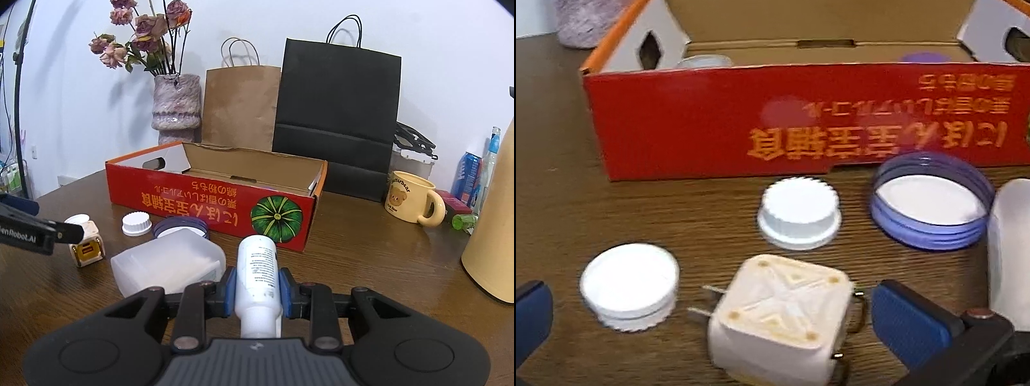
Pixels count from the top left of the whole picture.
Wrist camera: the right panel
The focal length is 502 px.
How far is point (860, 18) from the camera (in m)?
0.45
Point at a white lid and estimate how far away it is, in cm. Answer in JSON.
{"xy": [628, 284], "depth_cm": 20.2}
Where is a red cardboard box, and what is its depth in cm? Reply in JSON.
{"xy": [850, 121], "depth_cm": 26.4}
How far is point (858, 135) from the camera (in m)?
0.27
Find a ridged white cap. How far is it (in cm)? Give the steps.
Position in the image: (800, 213)
Opposite edges: (758, 214), (841, 214)
Apparent size = 841 - 758 = 83 px
Physical size ≈ 4.1 cm
Depth = focal length · physical size / apparent size = 502 · 4.1 / 83 = 24.8 cm
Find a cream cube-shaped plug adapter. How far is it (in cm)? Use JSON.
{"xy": [780, 335], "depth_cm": 15.5}
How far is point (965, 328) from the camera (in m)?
0.09
